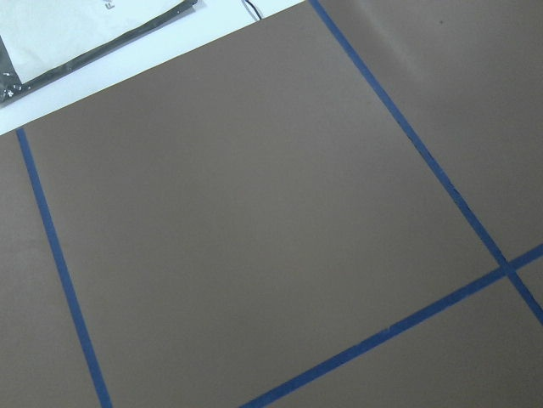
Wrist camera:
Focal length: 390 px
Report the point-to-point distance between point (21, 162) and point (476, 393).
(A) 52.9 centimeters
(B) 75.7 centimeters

A

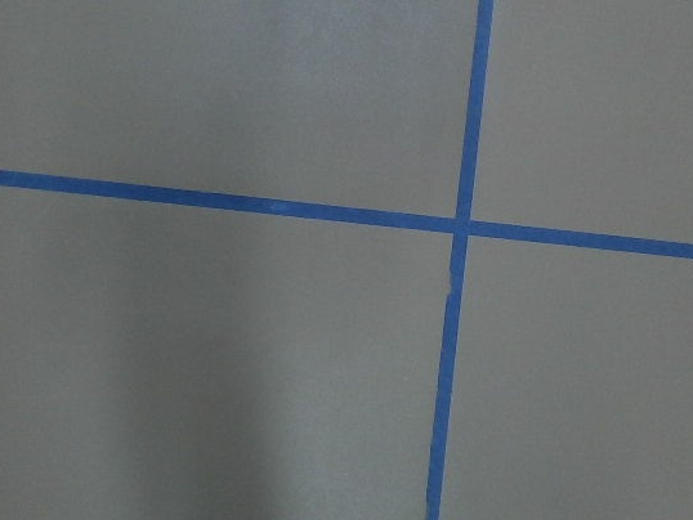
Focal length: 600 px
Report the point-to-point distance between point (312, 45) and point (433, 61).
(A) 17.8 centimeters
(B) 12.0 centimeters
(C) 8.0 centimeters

C

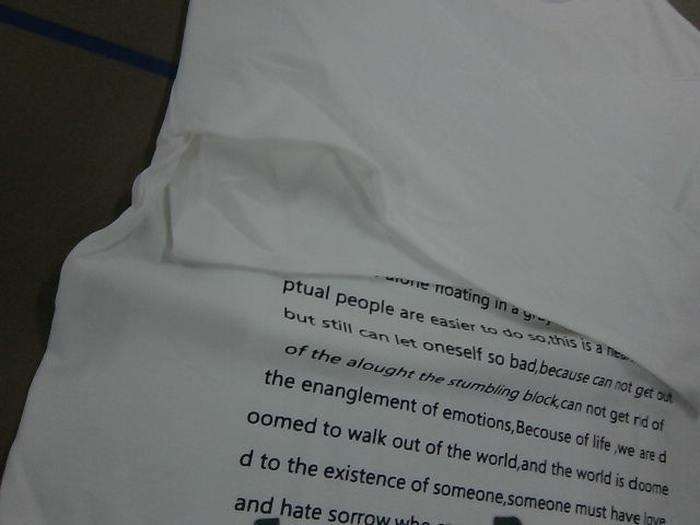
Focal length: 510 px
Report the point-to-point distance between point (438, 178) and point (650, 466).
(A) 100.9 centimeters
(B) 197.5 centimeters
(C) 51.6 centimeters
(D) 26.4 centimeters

D

